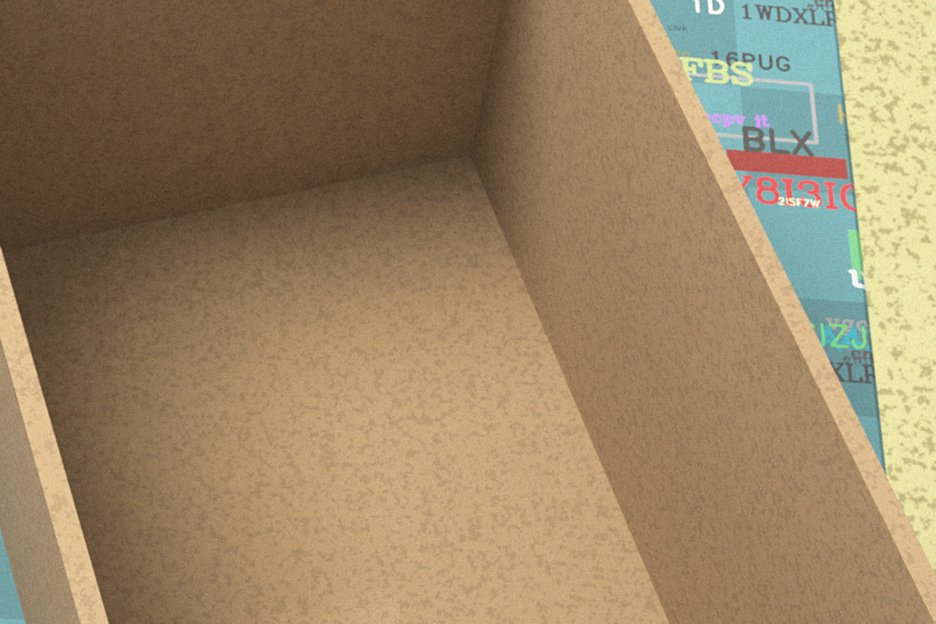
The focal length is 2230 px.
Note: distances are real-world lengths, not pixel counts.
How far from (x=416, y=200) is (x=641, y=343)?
14.0cm

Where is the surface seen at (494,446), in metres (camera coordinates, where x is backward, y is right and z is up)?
(-0.741, 0.009, -0.045)

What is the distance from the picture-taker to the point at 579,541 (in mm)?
725

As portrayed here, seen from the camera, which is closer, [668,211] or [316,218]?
[668,211]

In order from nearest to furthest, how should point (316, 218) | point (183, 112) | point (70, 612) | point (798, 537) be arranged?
point (70, 612), point (798, 537), point (183, 112), point (316, 218)

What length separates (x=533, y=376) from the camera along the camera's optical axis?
75.8 cm

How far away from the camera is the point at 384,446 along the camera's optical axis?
73.5 cm

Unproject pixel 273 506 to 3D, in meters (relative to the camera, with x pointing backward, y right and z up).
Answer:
(-0.718, -0.063, -0.063)

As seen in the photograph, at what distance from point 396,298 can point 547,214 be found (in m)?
0.065

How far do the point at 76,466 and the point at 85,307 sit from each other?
6.1cm

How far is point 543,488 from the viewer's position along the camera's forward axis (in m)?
0.734

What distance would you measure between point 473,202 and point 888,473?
798mm

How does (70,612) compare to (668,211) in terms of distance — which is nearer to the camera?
(70,612)

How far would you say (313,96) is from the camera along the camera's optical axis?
0.744m

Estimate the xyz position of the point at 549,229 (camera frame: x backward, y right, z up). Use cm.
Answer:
(-74.0, 2.7, 2.8)

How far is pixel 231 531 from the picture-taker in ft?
2.334

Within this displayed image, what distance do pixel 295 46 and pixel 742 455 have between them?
0.205 meters

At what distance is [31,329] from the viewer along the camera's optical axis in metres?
0.743

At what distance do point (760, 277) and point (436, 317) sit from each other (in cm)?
20.0

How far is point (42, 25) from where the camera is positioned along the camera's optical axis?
0.669 meters

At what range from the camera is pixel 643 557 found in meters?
0.723

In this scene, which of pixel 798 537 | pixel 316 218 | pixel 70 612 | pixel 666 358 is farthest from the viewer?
pixel 316 218
